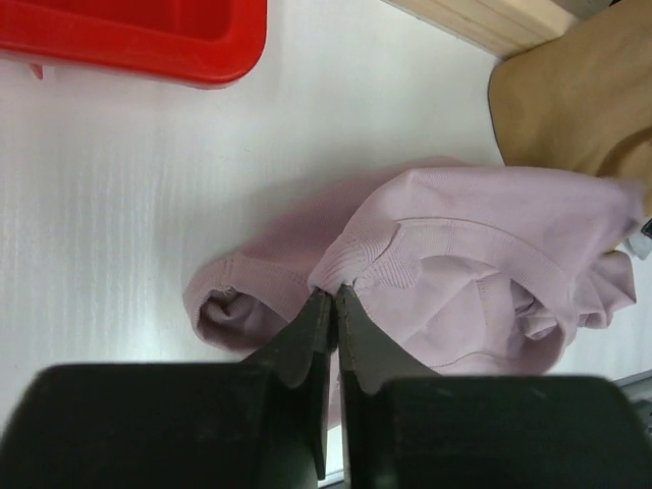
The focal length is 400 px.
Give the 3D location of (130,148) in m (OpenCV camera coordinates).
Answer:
(-0.098, -0.047, 0.193)

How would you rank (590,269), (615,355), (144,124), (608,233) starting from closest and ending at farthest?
(144,124), (608,233), (590,269), (615,355)

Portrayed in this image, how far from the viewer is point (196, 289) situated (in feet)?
0.679

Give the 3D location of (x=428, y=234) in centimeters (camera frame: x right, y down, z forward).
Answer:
(5.7, -0.6, 23.5)

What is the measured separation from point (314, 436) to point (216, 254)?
0.583 feet

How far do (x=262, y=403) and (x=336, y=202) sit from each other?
0.708ft

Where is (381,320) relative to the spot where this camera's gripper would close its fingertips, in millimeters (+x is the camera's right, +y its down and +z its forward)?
(27, 22, 71)

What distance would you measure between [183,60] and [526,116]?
0.262 metres

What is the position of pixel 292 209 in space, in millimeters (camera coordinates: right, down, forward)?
(-23, -21, 239)

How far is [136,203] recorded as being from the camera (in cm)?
19.8

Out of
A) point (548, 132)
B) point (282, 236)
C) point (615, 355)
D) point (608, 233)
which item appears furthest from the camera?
point (615, 355)

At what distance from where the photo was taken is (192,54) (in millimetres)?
130

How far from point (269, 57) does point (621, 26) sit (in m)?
0.218

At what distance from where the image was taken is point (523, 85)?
0.287 m

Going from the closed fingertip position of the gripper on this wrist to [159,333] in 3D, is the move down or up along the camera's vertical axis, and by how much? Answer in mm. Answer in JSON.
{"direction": "down", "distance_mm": 28}

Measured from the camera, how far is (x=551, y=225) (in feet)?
0.840

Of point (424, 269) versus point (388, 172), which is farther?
point (388, 172)

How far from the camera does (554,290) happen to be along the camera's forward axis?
0.261 meters

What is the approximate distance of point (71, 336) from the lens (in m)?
0.192

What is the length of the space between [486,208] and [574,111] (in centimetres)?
12.2

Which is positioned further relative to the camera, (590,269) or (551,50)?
(590,269)

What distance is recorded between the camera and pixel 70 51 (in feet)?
0.377

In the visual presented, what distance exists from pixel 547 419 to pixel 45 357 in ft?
0.732

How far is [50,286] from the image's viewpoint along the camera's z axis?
185mm

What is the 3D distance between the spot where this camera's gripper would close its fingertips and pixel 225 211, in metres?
0.100

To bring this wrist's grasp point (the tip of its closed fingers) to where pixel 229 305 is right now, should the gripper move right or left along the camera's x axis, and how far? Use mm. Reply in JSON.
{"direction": "left", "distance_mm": 55}
